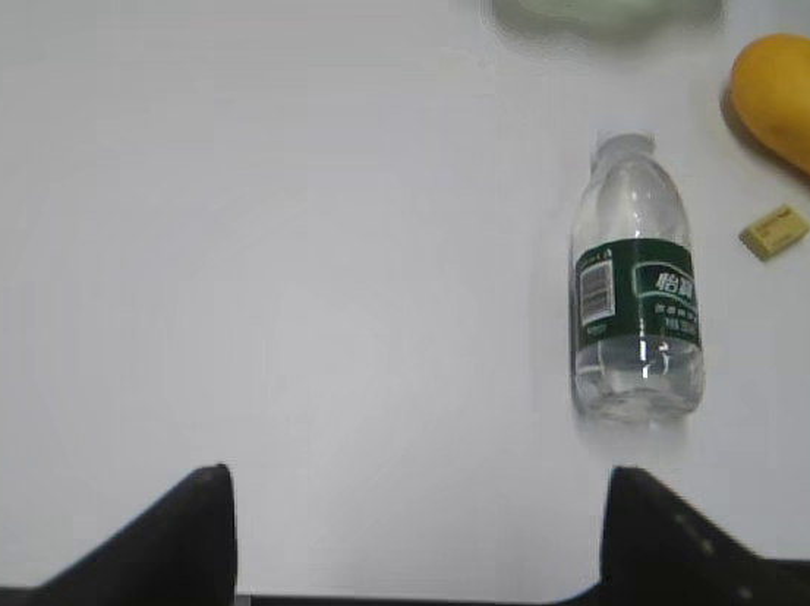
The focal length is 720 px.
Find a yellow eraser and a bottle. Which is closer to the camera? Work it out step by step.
Yellow eraser: pixel (784, 227), depth ≈ 42.0 cm
Bottle: pixel (633, 296), depth ≈ 34.8 cm
Depths: 34.8 < 42.0
Answer: bottle
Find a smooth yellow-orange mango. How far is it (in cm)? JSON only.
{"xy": [800, 95], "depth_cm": 42.0}
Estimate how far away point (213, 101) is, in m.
0.46
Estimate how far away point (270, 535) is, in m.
0.35
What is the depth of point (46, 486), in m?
0.35
